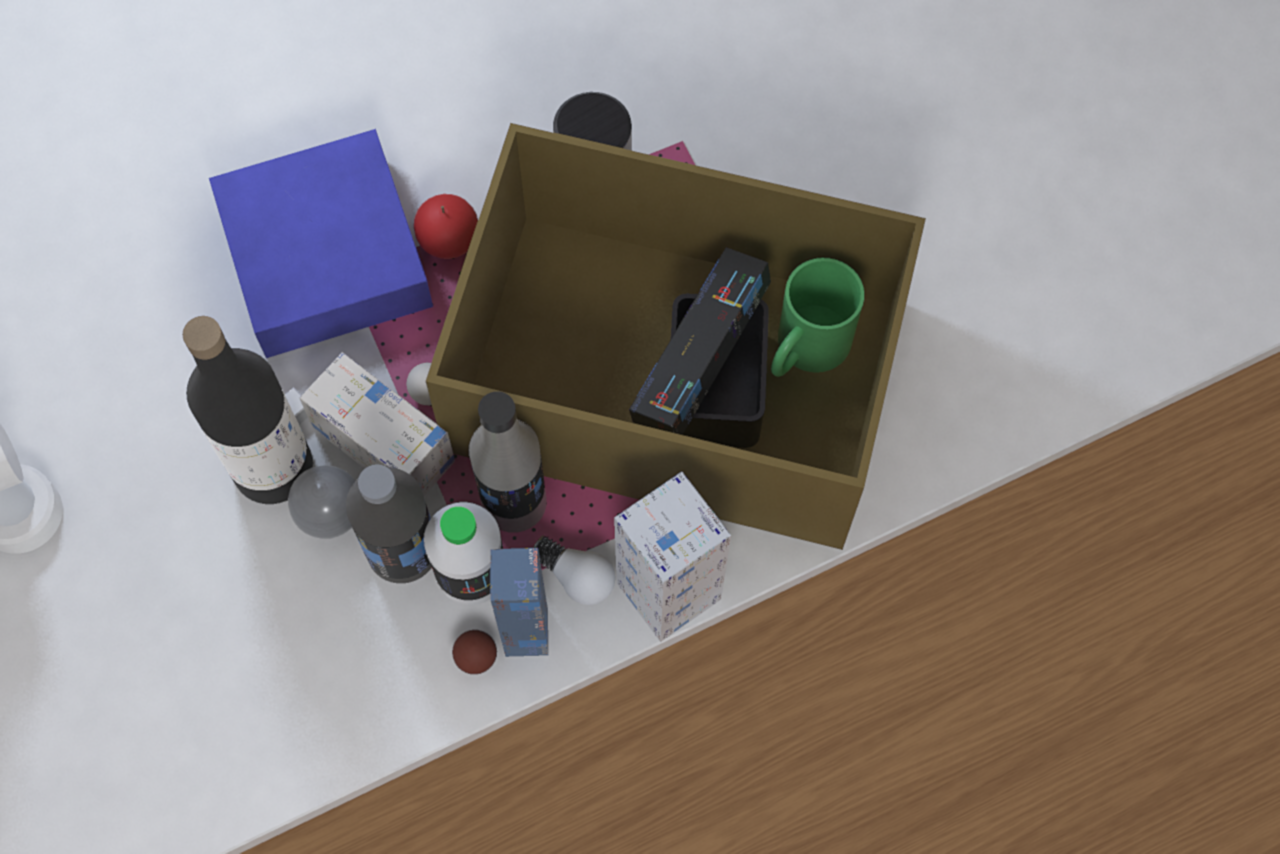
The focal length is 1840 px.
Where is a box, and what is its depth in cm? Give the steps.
Location: (320, 243)
Edges: (293, 153), (348, 332)
Size in pixels = sqrt((348 - 293)^2 + (332 - 153)^2) = 187 px
Actual size: about 18.3 cm
Depth = focal length * actual size / size in pixels = 1840 * 18.3 / 187 = 180.1 cm
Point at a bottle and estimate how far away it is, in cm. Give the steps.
Location: (462, 551)
Edges: (430, 562), (502, 544)
Size in pixels = sqrt((502 - 430)^2 + (562 - 544)^2) = 74 px
Actual size: about 6.4 cm
Depth = focal length * actual size / size in pixels = 1840 * 6.4 / 74 = 159.1 cm
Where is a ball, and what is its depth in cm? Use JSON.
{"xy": [474, 652], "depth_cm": 161.1}
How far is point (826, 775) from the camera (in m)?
2.377
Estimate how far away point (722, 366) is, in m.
1.744
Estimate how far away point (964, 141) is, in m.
1.843
